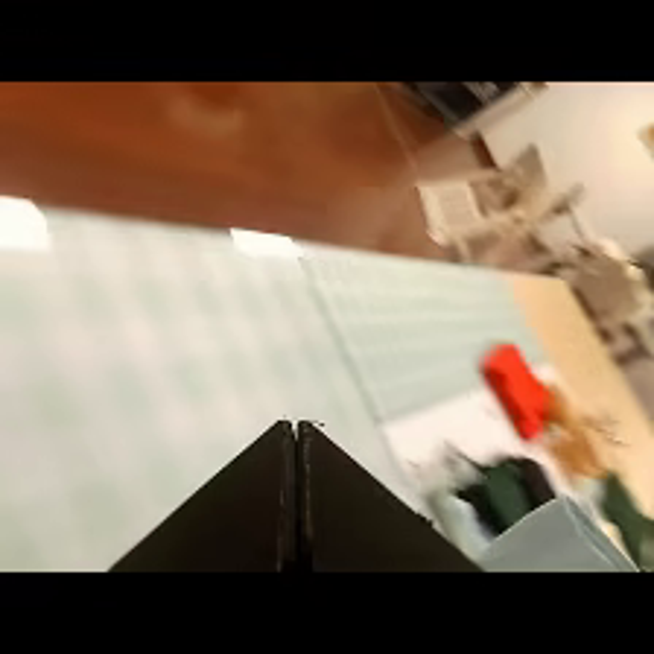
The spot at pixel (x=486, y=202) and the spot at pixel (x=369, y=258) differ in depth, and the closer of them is the spot at pixel (x=369, y=258).
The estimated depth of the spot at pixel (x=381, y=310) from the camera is 102.3 centimeters.
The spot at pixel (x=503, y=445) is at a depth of 120.3 centimeters.
